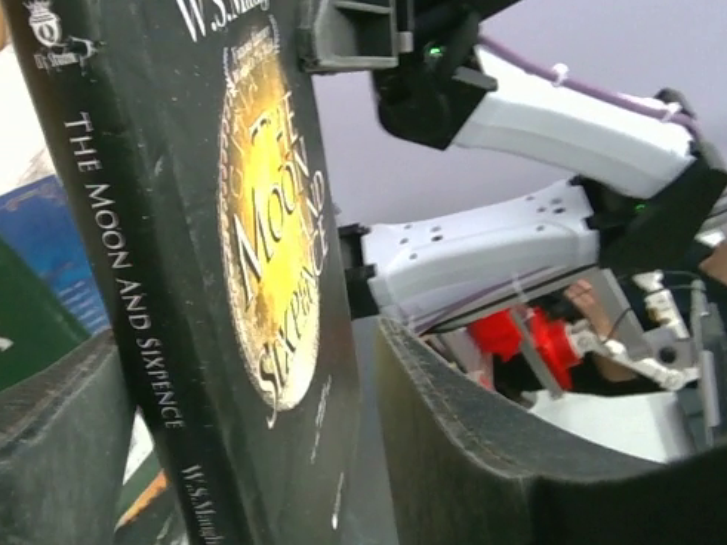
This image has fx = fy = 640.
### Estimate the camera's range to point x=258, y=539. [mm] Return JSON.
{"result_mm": 140}

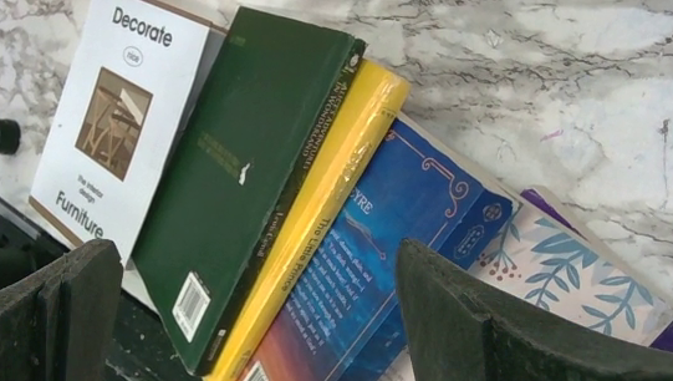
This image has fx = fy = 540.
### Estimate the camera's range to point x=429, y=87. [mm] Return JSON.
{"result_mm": 341}

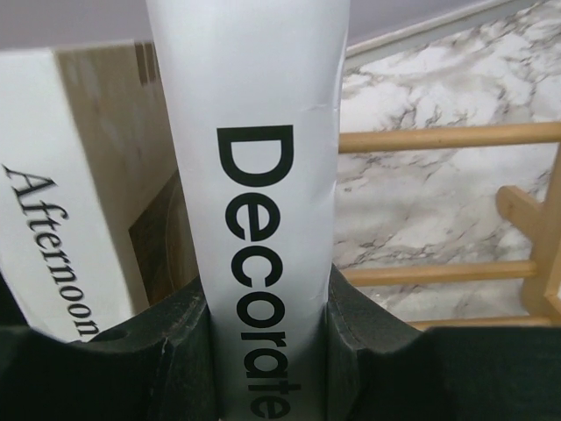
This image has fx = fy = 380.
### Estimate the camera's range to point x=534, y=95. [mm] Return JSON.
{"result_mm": 413}

